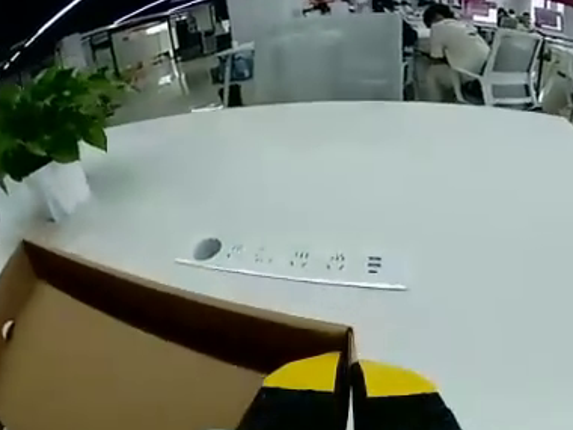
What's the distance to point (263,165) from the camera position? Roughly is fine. Approximately 23 inches.
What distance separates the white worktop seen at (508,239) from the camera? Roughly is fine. Approximately 13 inches.
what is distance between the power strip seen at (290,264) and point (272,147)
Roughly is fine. Approximately 13 inches.
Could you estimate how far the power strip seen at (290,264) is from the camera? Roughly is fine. Approximately 14 inches.
